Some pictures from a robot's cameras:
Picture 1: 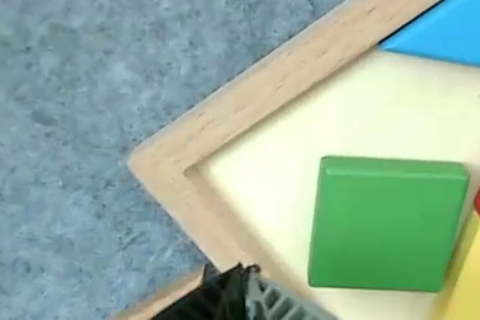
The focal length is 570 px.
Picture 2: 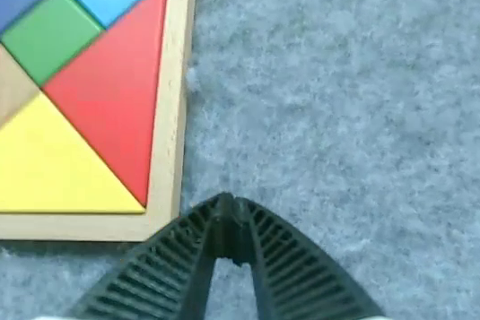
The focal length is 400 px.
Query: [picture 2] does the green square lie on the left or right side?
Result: left
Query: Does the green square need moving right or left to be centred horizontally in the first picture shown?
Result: left
